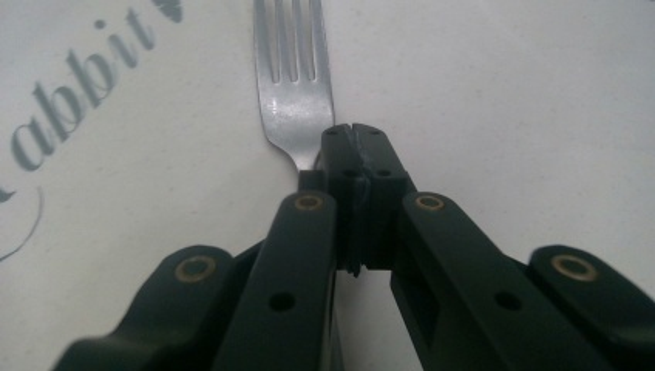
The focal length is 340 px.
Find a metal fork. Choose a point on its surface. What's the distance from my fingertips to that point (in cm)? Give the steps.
Where the fingertips would meet: pixel (342, 171), depth ≈ 10.8 cm
Metal fork: pixel (297, 110), depth ≈ 11.0 cm
Forward = object depth - fingertip depth = 11.0 - 10.8 = 0.2 cm
Right of the fingertips ≈ -1.5 cm
Down from the fingertips ≈ -2.0 cm
Total distance = √(forward² + right² + down²) = √(0.2² + (-1.5)² + (-2.0)²) = 2.5 cm
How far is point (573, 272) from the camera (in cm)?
6.1
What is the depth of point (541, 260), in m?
0.064
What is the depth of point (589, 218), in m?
0.124
